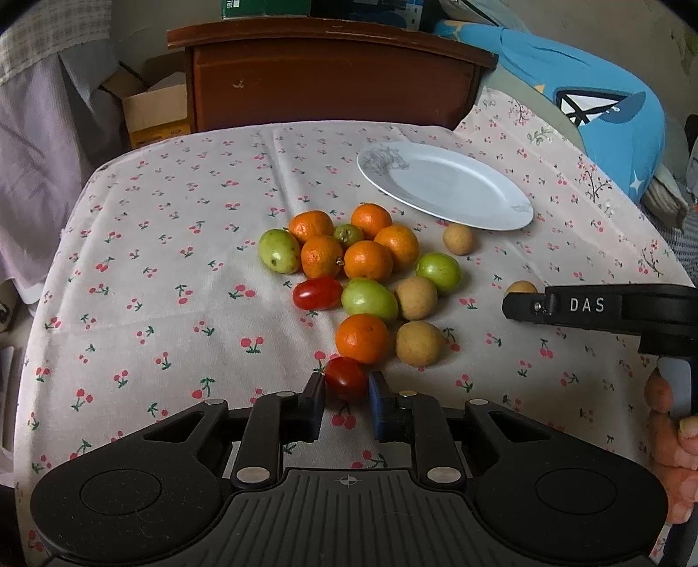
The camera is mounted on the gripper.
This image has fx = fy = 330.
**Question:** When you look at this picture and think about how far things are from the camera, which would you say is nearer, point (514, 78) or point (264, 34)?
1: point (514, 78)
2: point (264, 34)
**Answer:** 2

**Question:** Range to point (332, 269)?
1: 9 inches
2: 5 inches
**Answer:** 1

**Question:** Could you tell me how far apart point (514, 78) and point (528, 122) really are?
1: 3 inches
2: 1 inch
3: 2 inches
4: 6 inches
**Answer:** 1

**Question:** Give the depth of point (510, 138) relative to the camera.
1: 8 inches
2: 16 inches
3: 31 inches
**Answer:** 2

